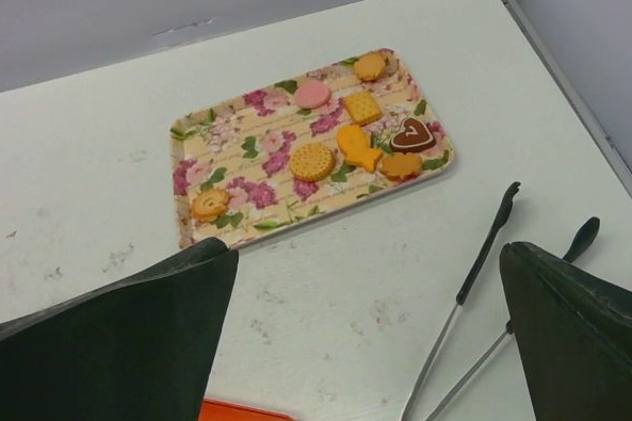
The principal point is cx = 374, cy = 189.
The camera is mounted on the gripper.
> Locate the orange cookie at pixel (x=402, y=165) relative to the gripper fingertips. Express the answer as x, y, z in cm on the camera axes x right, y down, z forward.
(3.1, -4.2, 32.9)
